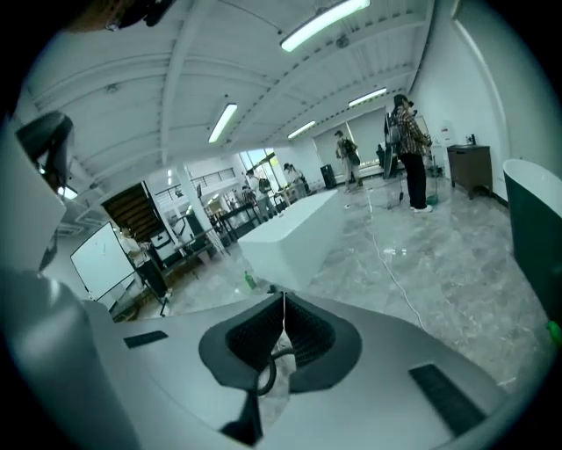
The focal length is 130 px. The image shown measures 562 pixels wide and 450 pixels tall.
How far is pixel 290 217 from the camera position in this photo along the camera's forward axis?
59.93 inches

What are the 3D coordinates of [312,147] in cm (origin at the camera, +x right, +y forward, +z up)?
(118.0, 500.4, 337.6)

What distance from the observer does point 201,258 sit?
3.073 meters

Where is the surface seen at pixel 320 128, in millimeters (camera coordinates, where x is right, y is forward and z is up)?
(1445, 4508, 3969)

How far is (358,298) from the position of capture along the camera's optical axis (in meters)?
0.874

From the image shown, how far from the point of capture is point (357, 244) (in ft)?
4.799

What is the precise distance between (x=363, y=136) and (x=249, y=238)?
5.488 m

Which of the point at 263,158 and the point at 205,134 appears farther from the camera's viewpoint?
the point at 263,158

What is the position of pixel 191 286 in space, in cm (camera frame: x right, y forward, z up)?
(-179.3, 217.2, -113.2)

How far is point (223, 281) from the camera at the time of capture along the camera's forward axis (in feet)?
6.347

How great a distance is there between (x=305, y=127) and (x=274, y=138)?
4.078 feet

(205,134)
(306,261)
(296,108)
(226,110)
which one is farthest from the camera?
(296,108)

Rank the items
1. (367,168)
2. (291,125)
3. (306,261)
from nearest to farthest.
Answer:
(306,261), (291,125), (367,168)

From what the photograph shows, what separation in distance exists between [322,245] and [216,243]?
305.3cm

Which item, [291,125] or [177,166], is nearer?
[177,166]

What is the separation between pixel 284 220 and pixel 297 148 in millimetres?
5045

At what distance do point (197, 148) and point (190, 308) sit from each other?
375.6cm

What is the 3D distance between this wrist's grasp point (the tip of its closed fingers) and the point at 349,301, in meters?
1.069

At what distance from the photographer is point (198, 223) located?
3465 mm

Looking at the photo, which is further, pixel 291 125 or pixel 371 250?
pixel 291 125

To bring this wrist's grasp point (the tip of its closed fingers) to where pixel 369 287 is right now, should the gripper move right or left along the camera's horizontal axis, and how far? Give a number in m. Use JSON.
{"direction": "right", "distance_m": 0.691}

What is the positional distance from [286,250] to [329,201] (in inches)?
37.54

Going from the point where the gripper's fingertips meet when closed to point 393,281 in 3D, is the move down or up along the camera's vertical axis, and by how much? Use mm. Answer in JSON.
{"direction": "down", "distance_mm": 373}

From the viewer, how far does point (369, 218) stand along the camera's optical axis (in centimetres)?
189.3

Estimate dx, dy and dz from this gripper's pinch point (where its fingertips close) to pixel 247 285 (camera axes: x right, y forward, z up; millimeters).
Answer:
(-477, 1536, -701)

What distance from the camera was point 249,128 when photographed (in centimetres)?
329.5

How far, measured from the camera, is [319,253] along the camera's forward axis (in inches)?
54.60
